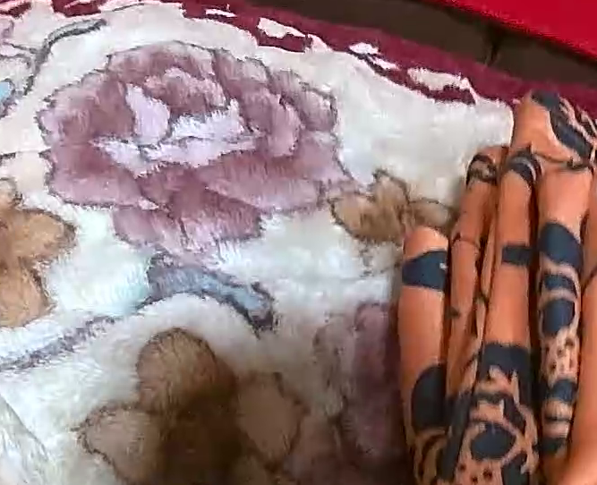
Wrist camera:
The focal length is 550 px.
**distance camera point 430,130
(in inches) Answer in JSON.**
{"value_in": 10.3}

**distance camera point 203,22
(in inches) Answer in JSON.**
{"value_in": 11.8}

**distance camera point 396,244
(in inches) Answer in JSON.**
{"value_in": 8.3}

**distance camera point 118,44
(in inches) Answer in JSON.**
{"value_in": 10.5}

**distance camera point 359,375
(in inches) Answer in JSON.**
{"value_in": 6.7}

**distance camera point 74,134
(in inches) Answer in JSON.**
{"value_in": 8.4}

